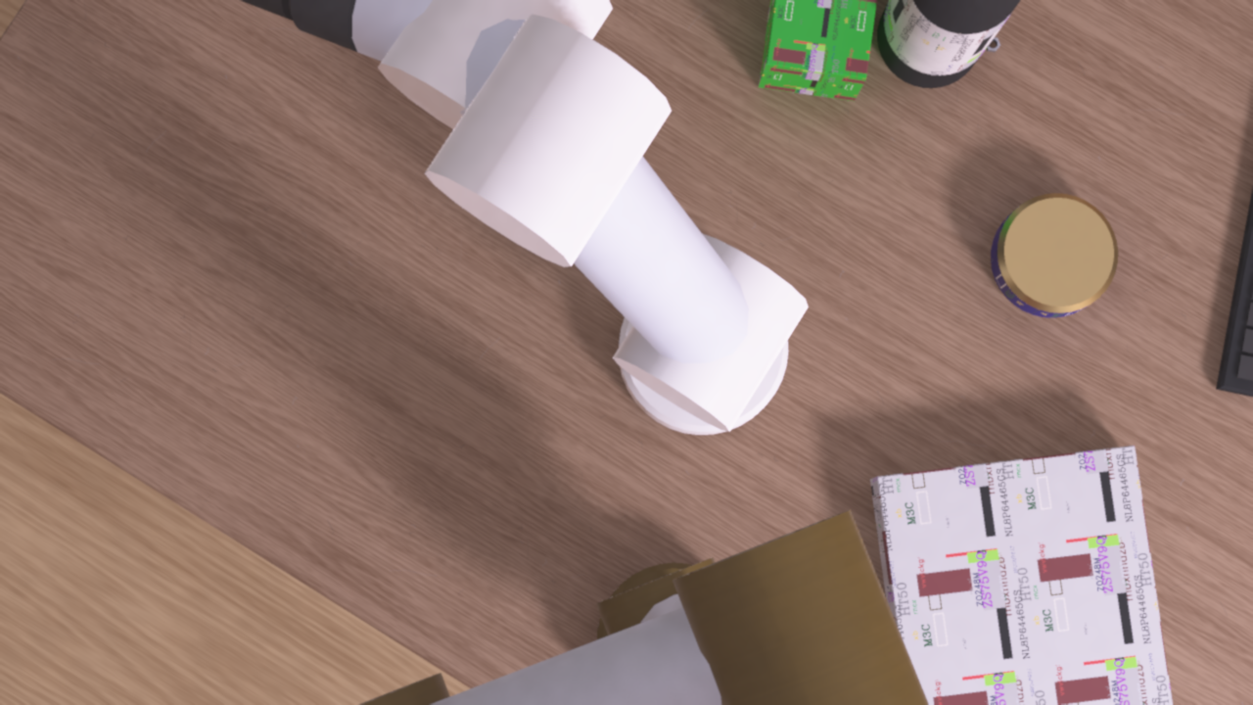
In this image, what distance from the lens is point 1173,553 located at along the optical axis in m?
1.50

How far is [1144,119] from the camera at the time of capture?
1.54 meters

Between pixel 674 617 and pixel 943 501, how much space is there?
0.57 m

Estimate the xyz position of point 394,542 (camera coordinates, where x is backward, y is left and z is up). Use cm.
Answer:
(-149.4, 16.2, -13.3)

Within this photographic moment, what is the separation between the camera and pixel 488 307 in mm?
1514

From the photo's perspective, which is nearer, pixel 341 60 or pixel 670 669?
pixel 670 669

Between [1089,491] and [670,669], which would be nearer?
[670,669]

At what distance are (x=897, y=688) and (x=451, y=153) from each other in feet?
1.22

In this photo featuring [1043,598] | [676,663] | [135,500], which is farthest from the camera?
[135,500]

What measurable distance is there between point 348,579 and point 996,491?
454 mm

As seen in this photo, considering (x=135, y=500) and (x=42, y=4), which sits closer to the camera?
(x=42, y=4)

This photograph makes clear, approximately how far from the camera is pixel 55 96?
1.53 metres

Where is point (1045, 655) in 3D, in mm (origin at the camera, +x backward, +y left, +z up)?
(-1455, -286, -207)

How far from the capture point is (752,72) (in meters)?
1.54

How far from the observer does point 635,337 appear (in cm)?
137.1

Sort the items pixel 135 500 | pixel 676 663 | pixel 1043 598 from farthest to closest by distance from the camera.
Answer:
pixel 135 500
pixel 1043 598
pixel 676 663

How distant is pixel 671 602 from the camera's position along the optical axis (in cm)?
123.6

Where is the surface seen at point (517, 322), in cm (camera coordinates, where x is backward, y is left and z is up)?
(-151.3, 7.7, 2.1)

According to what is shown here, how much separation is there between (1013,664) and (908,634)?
0.07 metres

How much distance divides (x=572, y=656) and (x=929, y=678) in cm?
53.9

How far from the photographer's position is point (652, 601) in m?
1.34

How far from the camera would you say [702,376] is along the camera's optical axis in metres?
1.35

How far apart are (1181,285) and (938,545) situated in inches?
10.38
